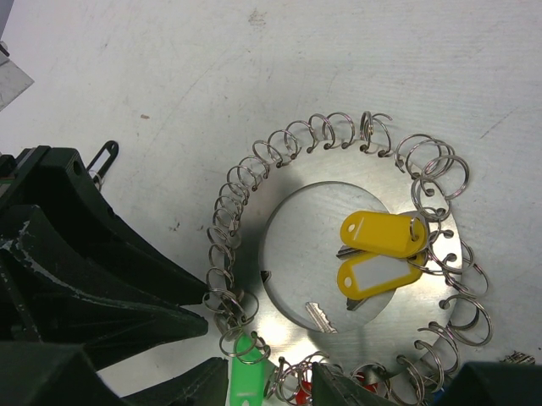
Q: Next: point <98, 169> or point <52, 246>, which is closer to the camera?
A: Point <52, 246>
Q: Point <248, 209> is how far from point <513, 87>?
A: 0.152 metres
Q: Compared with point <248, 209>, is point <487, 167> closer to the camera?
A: Yep
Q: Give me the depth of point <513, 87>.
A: 0.151 metres
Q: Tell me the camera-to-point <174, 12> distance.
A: 0.289 metres
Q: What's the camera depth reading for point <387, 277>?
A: 0.166 metres
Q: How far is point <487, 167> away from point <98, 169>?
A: 0.301 metres
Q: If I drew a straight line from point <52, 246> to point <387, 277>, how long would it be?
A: 0.150 metres
